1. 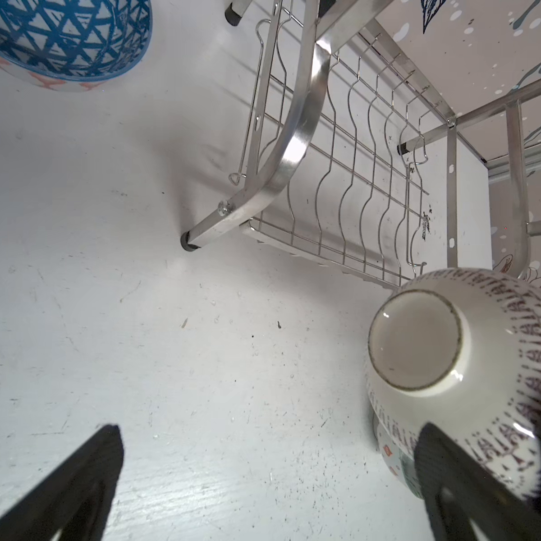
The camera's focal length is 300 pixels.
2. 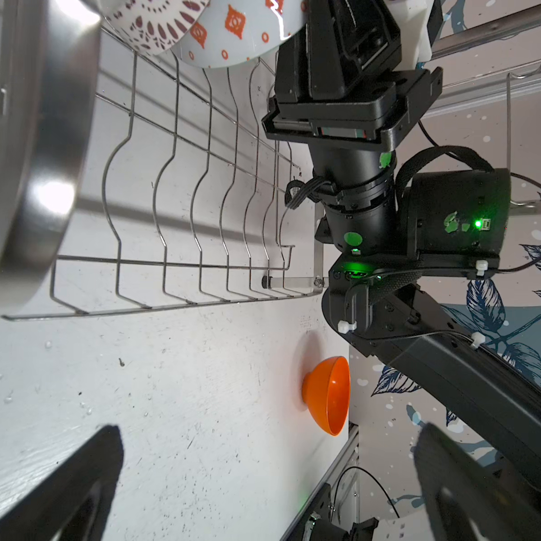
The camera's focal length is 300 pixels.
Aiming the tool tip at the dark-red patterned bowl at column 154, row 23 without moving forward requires 0.051 metres left and 0.118 metres up.
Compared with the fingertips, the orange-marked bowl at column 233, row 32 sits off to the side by 0.015 metres left.
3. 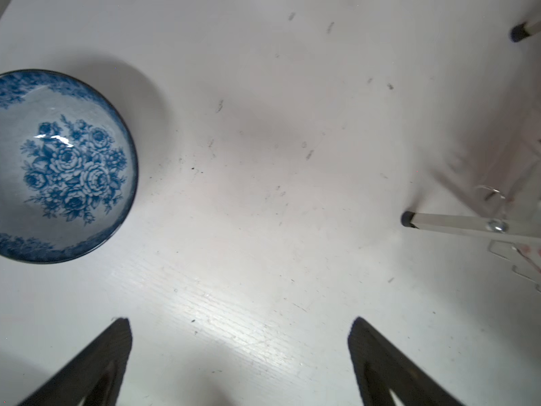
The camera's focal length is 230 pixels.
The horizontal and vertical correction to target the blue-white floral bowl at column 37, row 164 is 0.158 metres left and 0.028 metres up.
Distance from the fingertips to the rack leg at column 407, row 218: 0.235 metres.
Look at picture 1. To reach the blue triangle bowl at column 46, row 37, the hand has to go left.
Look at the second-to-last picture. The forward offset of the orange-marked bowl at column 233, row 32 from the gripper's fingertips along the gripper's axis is 0.129 metres.
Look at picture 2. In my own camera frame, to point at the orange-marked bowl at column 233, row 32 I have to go up.
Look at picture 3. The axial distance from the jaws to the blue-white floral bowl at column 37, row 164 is 0.114 metres.
